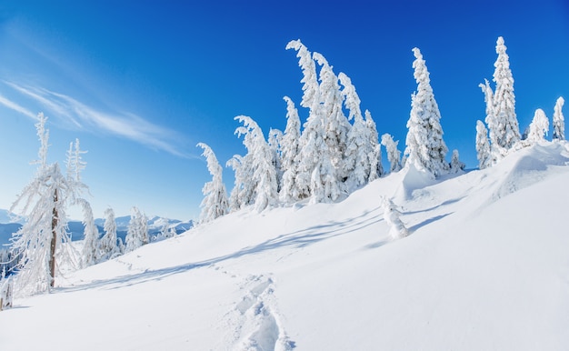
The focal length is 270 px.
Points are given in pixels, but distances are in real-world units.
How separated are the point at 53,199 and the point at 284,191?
16.3 meters

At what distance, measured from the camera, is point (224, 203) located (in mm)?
34250

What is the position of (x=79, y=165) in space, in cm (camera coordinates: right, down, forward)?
(-1690, -79, 2191)

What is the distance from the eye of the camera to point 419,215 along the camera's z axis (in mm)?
12961

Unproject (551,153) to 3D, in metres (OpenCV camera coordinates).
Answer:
(14.56, -1.22, 14.51)

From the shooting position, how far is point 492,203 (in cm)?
823

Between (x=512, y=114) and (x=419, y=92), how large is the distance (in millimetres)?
13174

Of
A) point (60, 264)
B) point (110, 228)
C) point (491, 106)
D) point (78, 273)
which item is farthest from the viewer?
point (110, 228)

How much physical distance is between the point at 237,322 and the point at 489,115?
3547 cm

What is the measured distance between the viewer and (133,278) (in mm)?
15328

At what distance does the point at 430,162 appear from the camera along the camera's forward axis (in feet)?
74.5

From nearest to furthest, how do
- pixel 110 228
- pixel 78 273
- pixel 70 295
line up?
pixel 70 295 < pixel 78 273 < pixel 110 228

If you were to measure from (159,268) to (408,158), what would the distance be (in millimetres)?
20544

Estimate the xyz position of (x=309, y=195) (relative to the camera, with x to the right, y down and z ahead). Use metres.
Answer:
(2.28, 1.78, 24.27)

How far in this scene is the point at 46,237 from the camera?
1576cm

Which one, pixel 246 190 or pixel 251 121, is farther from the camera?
pixel 246 190

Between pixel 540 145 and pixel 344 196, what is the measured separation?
12.6 m

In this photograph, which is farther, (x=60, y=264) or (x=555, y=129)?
(x=555, y=129)

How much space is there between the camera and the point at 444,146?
23.8 m

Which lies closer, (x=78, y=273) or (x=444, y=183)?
(x=444, y=183)

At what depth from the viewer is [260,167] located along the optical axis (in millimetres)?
25484

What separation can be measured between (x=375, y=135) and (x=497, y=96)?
1417 centimetres

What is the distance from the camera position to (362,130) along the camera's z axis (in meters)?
24.4
